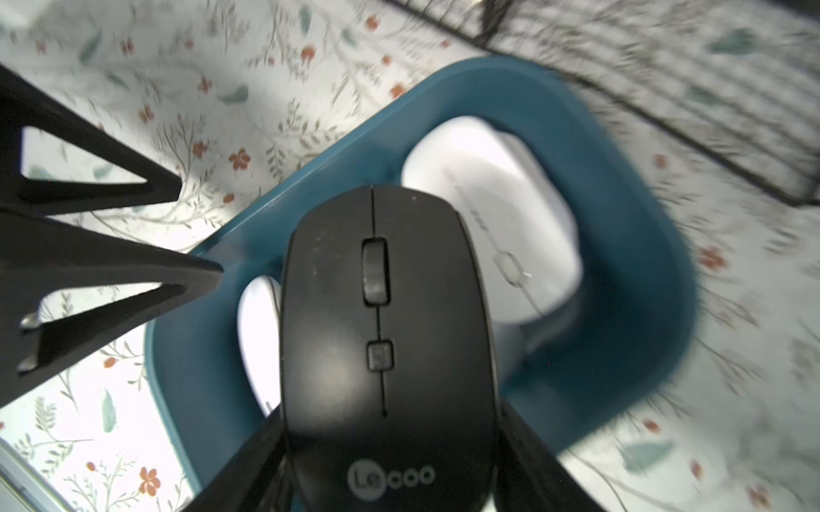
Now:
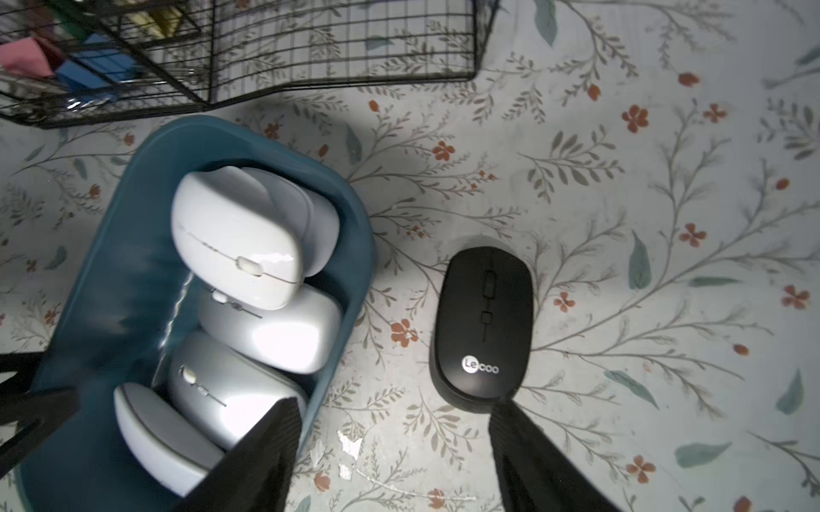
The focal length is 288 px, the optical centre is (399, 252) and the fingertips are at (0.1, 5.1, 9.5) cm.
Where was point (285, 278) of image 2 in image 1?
[538, 306]
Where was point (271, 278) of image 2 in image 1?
[524, 296]
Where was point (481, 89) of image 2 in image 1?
[792, 223]
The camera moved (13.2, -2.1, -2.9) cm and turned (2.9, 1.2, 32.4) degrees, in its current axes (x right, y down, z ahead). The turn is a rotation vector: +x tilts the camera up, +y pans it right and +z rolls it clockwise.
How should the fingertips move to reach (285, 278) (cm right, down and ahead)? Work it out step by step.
Same point in image 1: (538, 306)
Lens distortion: small
Corrected for the turn = (538, 306) rotated by (-2.9, -1.2, -32.4) degrees = (543, 239)
Disparity in x = 543 - 285 = 258 px
Pixels from centre = 543 - 399 = 144 px
Depth = (focal length × move right - pixels from centre × move ahead) / disparity = (288 × 13.2 - 144 × (-2.9)) / 258 = (3801.6 - (-417.6)) / 258 = 4219.2 / 258 = 16.4 cm
Right of the camera = (x - centre x) × depth / focal length = (285 - 399) × 16.4 / 288 = -6.5 cm
Down from the camera = (y - centre y) × depth / focal length = (278 - 252) × 16.4 / 288 = 1.5 cm
From the fingertips = (right, down, depth) - fingertips = (-6.5, 1.5, 16.4) - (0.1, 5.1, 9.5) = (-6.6, -3.6, 6.9) cm
Between the fingers? no
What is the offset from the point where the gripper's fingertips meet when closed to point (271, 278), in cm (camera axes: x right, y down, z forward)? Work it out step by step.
Same point in image 1: (524, 296)
Lens distortion: small
Corrected for the turn = (524, 296) rotated by (-2.9, -1.2, -32.4) degrees = (526, 238)
Disparity in x = 526 - 271 = 255 px
Pixels from centre = 526 - 399 = 127 px
Depth = (focal length × move right - pixels from centre × move ahead) / disparity = (288 × 13.2 - 127 × (-2.9)) / 255 = (3801.6 - (-368.3)) / 255 = 4169.9 / 255 = 16.4 cm
Right of the camera = (x - centre x) × depth / focal length = (271 - 399) × 16.4 / 288 = -7.3 cm
Down from the camera = (y - centre y) × depth / focal length = (278 - 252) × 16.4 / 288 = 1.5 cm
From the fingertips = (right, down, depth) - fingertips = (-7.3, 1.5, 16.4) - (0.1, 5.1, 9.5) = (-7.4, -3.6, 6.9) cm
Between the fingers? no
